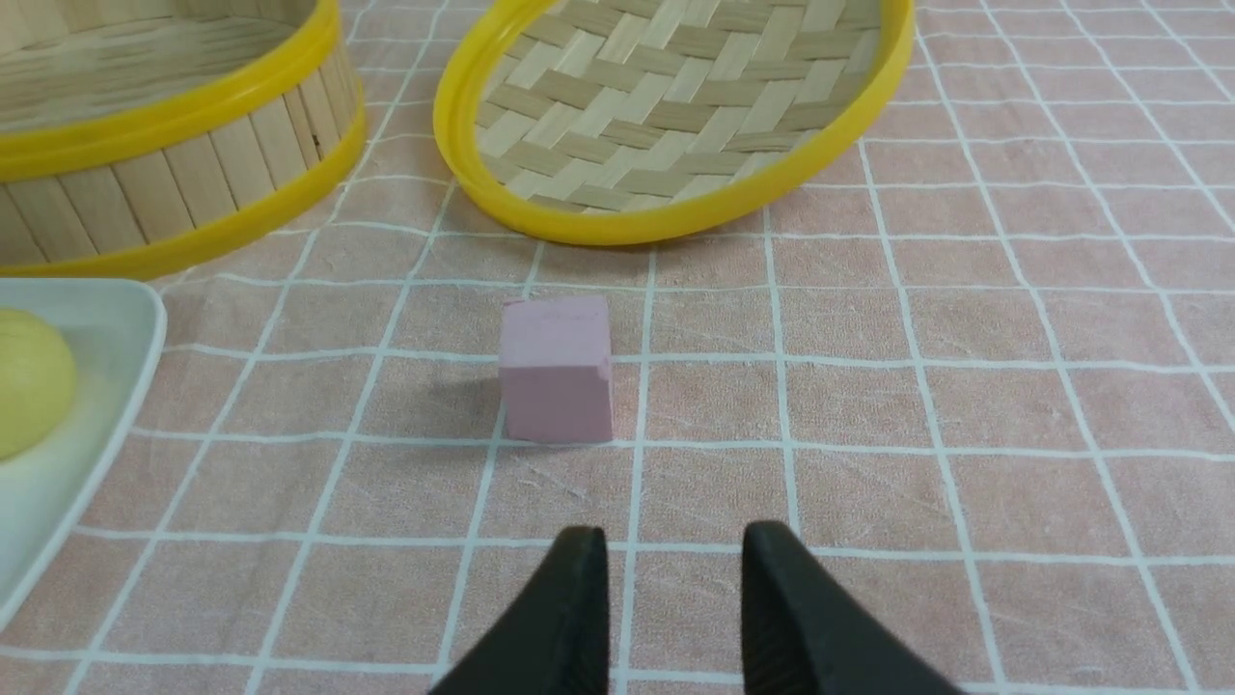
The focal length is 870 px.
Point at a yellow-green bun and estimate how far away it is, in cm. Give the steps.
Location: (29, 391)
Edge pixels: (38, 319), (38, 442)
Size in the image = 442 − 319 = 123 px
Real size ≈ 4.0 cm
Depth = focal length × real size ÷ size in the image = 870 × 4.0 ÷ 123 = 28.3 cm
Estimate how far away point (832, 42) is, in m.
0.40
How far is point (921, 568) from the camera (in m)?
0.25
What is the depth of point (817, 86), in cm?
39.0
